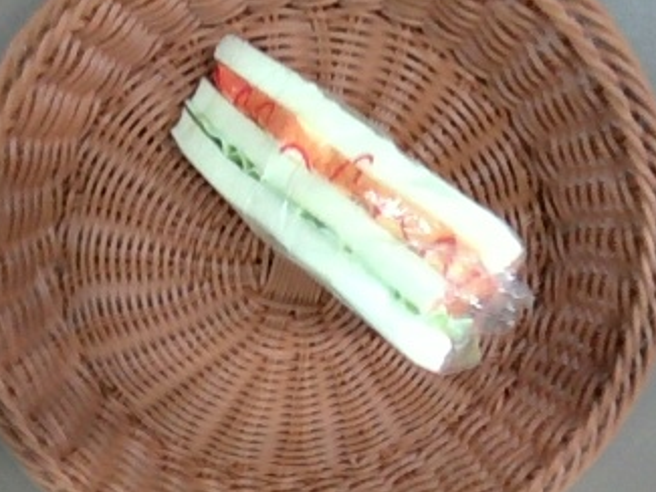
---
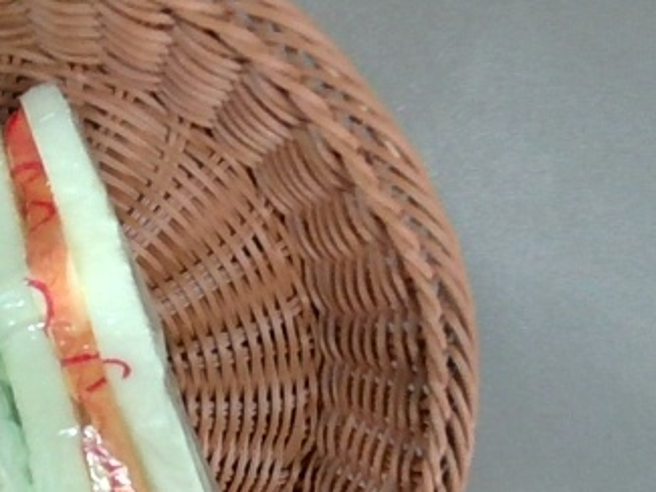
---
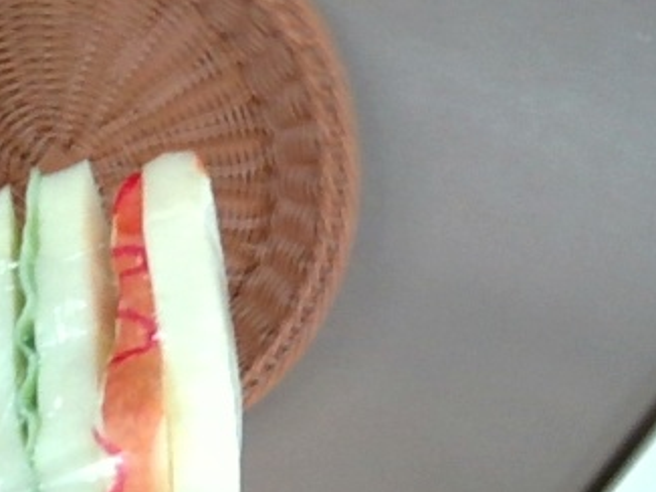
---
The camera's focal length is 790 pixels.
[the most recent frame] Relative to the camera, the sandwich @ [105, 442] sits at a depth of 115 mm.
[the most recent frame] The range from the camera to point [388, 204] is 441 mm.
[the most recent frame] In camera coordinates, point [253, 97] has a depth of 403 mm.
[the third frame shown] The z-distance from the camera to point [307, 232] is 387 mm.
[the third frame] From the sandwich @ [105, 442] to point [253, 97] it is 306 mm.
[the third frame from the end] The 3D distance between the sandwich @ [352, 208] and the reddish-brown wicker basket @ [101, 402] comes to 172 mm.
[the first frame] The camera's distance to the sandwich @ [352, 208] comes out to 266 mm.
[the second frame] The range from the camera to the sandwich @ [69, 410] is 164 mm.
